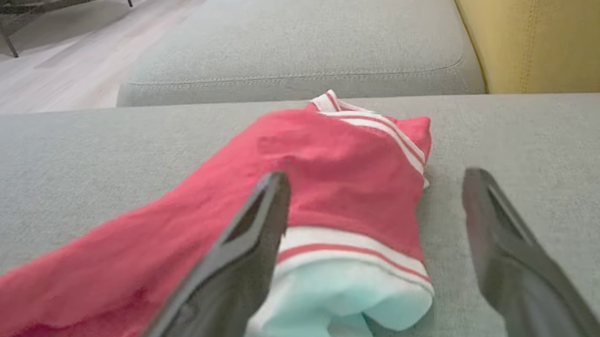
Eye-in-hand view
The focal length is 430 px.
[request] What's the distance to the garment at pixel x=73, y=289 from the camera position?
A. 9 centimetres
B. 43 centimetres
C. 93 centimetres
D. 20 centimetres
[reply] D. 20 centimetres
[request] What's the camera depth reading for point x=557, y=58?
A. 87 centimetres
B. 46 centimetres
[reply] B. 46 centimetres
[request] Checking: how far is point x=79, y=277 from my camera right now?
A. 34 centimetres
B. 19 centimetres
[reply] B. 19 centimetres
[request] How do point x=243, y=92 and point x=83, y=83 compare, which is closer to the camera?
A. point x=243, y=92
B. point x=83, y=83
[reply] A. point x=243, y=92
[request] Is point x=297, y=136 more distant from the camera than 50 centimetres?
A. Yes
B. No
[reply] B. No
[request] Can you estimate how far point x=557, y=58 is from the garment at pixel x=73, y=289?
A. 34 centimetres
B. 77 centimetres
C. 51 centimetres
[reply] C. 51 centimetres
